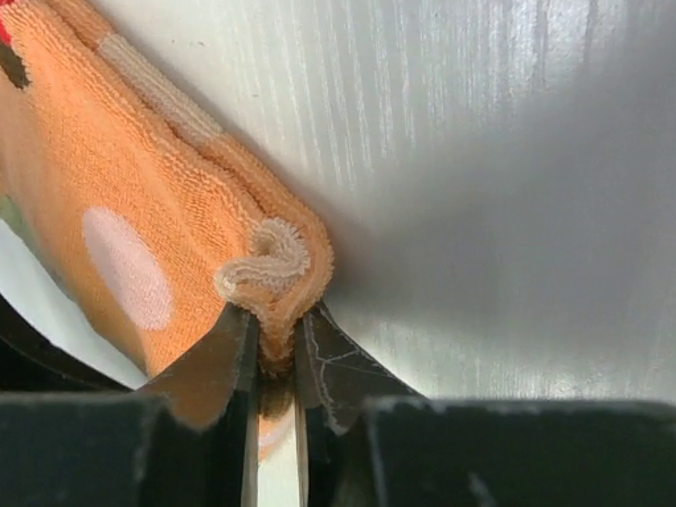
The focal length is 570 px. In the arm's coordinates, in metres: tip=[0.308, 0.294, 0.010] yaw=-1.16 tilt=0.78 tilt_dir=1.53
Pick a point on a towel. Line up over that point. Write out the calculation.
Towel: at (123, 192)
Going straight down, the gripper lands at: (291, 281)
Offset right in the picture ≈ -0.053 m
Offset up in the picture ≈ 0.013 m
Picture right, in the arm's axes = (cos(yaw), sin(yaw)) = (cos(-1.16), sin(-1.16)) = (0.399, -0.917)
Picture up, in the arm's axes = (-sin(yaw), cos(yaw)) = (0.917, 0.399)
Move = offset right × picture right + offset up × picture up = -0.053 × (0.399, -0.917) + 0.013 × (0.917, 0.399) = (-0.009, 0.054) m
New position = tip + move = (0.308, 0.294) + (-0.009, 0.054) = (0.299, 0.348) m
Length of the move = √((-0.009)² + 0.054²) = 0.055 m
Lined up before moving (within 0.02 m)? 0.055 ≥ 0.02, so no
